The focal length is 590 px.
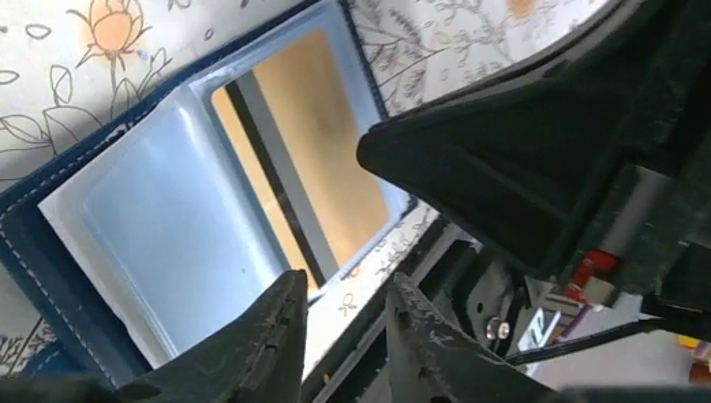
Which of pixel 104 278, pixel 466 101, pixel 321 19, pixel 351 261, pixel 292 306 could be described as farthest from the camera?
pixel 351 261

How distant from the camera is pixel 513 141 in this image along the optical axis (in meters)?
0.179

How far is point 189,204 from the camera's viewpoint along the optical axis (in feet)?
0.590

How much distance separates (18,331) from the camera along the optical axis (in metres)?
0.159

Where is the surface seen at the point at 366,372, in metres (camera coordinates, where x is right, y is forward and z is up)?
(0.005, 0.274, -0.080)

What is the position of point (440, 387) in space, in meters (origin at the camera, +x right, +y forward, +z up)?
(0.011, 0.076, -0.024)

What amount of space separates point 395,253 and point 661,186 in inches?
5.51

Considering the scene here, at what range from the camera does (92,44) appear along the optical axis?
0.166 m

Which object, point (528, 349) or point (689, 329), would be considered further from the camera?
point (528, 349)

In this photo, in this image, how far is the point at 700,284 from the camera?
0.259m

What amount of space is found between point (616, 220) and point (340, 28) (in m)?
0.123

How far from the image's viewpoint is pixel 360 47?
24.1 cm

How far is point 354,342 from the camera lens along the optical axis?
26.6cm

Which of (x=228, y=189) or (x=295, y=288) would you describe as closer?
(x=295, y=288)

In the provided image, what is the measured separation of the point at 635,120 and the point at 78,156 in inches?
5.74

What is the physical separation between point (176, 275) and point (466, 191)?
0.096 m

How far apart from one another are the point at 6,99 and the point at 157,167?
42 millimetres

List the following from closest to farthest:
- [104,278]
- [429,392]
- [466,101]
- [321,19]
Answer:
1. [429,392]
2. [104,278]
3. [466,101]
4. [321,19]

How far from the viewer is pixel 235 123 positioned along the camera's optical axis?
0.190 m

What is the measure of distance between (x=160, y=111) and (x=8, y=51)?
0.135ft

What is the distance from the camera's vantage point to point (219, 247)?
19.0 centimetres

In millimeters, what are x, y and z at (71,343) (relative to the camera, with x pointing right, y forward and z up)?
(-74, 150, -37)

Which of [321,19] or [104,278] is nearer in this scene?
[104,278]
